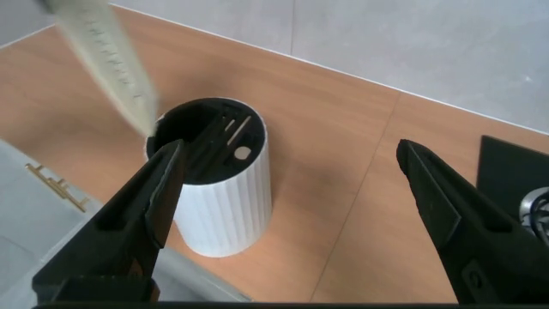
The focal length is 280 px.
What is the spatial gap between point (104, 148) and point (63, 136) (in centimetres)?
11.3

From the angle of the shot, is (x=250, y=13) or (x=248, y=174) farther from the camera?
(x=250, y=13)

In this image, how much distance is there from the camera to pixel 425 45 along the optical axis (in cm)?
64.1

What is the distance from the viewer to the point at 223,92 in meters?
0.719

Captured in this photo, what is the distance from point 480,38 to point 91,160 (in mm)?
850

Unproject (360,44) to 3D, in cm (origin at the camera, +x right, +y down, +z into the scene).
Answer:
(22.4, -27.8, 71.2)

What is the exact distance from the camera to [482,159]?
0.582 metres

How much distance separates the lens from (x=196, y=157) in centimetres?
31.9

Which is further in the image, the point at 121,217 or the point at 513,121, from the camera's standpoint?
the point at 513,121

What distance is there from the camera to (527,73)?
58.4 centimetres

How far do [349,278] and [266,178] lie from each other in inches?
8.34

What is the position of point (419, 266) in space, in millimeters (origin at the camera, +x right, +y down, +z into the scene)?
(233, 179, 441)

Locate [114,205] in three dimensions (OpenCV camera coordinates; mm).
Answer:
(-45, 15, 80)

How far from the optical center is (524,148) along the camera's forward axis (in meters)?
0.599

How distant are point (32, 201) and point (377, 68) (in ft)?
4.328

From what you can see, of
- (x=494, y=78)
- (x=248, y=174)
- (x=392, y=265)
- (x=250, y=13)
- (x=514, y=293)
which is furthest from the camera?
(x=250, y=13)

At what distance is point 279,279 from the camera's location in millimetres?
429

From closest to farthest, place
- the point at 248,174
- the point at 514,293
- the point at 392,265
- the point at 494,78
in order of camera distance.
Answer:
1. the point at 514,293
2. the point at 248,174
3. the point at 392,265
4. the point at 494,78

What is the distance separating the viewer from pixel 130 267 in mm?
71

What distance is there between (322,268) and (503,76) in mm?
576

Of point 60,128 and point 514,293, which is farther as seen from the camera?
point 60,128

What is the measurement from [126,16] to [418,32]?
0.962 metres

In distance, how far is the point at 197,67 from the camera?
2.629ft
